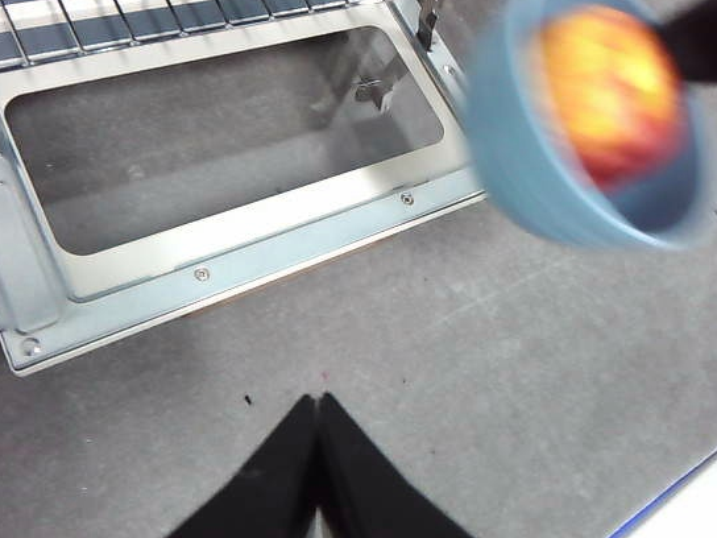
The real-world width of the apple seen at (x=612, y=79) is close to 6 centimeters.
